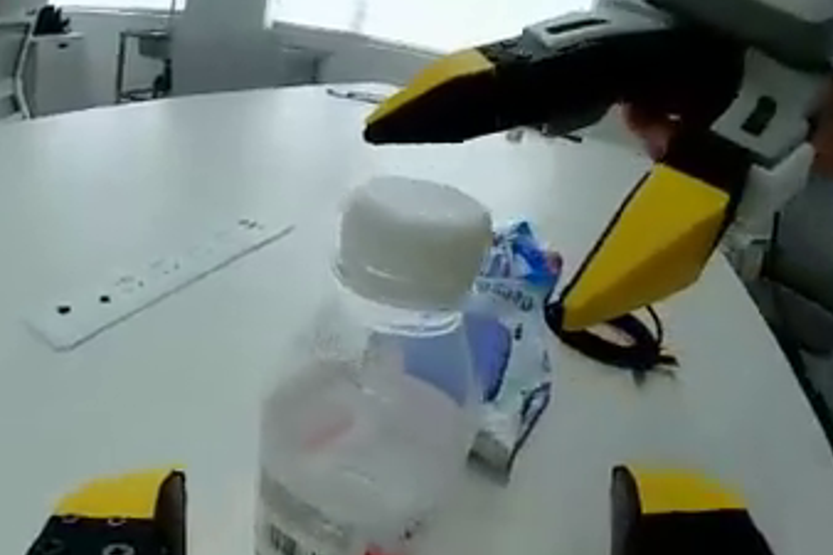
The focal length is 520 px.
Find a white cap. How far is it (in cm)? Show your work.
Position in the image: (415, 238)
Opposite edges: (342, 229), (482, 257)
Size in the image = √((482 - 342)² + (257 - 229)²) = 143 px
True size ≈ 3.0 cm
Depth = focal length × true size / size in the image = 520 × 3.0 / 143 = 10.9 cm
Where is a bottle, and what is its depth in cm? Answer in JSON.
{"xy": [370, 410], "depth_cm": 11.0}
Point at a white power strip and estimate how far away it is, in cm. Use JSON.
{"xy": [70, 319], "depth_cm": 30.5}
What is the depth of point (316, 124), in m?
1.052
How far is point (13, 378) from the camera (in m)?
0.240
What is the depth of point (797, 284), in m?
1.685
